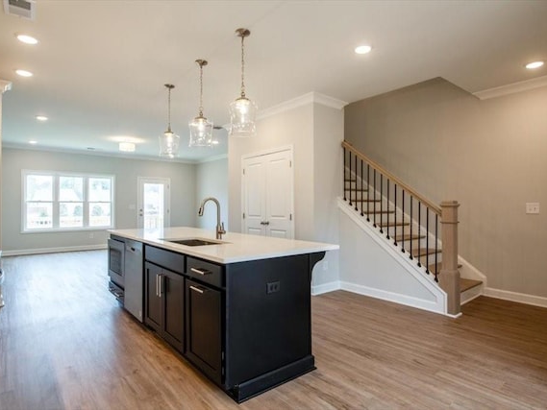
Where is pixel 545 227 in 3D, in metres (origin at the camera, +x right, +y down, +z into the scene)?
(3.11, 0.25, 3.92)

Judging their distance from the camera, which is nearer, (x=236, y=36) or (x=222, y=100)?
(x=236, y=36)

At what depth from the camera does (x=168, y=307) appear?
103 inches

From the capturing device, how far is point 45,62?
11.2ft

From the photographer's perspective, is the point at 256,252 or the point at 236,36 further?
the point at 236,36

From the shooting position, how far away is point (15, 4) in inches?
92.8

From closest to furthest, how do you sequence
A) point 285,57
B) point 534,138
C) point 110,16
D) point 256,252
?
point 256,252 → point 110,16 → point 285,57 → point 534,138

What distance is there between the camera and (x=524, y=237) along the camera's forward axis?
408 cm

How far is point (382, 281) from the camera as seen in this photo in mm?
4211

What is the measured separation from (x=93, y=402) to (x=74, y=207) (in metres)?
7.72

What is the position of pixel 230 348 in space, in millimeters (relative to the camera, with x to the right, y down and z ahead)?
(-260, 857, 1995)

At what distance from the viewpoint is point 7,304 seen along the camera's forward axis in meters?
3.85

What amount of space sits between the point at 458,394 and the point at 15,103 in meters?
6.16

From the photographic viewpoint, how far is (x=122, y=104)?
15.8ft

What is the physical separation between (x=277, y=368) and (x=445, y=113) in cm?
419

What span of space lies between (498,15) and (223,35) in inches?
85.1

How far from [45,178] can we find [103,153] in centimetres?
146

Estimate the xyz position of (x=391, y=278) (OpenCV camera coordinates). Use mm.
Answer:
(1433, 900, 4108)

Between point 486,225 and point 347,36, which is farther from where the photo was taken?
point 486,225

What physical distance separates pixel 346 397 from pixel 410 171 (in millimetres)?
3895

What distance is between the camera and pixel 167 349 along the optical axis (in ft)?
8.84

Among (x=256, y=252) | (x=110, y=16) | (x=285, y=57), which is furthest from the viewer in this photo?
(x=285, y=57)

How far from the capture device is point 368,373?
7.68 feet
